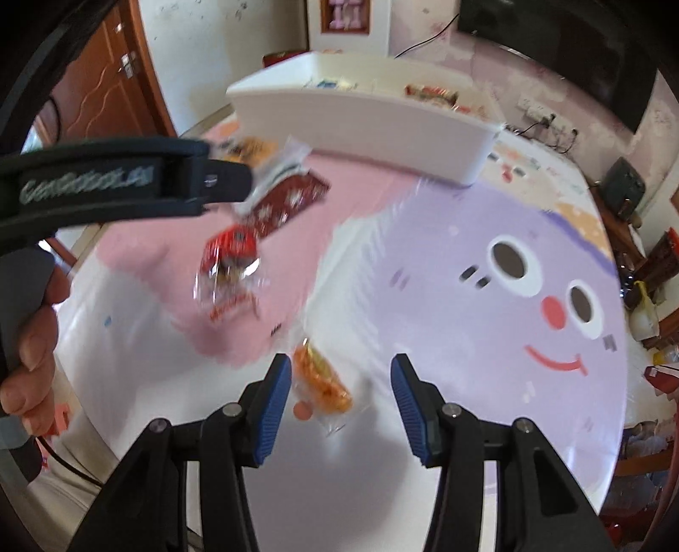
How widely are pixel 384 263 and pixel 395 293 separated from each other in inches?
1.05

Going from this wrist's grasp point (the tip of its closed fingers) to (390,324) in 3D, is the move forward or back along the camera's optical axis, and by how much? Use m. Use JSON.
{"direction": "forward", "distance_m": 0.048}

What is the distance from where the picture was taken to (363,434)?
143 millimetres

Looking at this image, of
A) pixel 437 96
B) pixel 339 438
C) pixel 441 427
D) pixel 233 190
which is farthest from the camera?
pixel 437 96

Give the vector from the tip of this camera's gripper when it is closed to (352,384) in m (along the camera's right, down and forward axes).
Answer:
(0.007, 0.022, 0.029)

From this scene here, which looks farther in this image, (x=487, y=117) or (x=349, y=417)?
(x=487, y=117)

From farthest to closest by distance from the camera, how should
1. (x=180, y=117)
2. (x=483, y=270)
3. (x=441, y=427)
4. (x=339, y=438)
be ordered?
(x=180, y=117), (x=483, y=270), (x=339, y=438), (x=441, y=427)

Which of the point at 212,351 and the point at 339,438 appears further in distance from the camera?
the point at 212,351

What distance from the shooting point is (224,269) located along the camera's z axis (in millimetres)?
168

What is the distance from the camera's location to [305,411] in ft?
0.494

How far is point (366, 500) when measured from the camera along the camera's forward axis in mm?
122

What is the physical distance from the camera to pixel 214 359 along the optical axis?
0.544 feet

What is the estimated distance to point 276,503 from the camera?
120mm

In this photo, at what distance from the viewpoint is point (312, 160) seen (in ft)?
0.886

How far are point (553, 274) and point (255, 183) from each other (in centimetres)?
30.2

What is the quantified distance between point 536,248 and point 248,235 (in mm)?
272

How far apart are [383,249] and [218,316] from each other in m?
0.137

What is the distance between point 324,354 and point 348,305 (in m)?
0.040

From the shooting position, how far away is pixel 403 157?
0.794ft

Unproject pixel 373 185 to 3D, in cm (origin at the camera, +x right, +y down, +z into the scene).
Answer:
(3.3, -10.8, 24.6)

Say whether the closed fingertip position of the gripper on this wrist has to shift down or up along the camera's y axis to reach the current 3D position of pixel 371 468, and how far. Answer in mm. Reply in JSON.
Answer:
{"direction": "down", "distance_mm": 72}

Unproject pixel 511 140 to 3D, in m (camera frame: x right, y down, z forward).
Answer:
(0.303, -0.270, 0.327)

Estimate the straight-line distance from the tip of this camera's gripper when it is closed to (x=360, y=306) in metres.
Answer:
0.062

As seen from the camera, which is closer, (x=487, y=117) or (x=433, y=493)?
(x=433, y=493)

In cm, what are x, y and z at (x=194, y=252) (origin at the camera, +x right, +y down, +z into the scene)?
(-13.5, -3.8, 21.2)

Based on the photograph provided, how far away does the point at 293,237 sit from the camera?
21.5 cm

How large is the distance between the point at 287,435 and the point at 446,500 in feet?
0.404
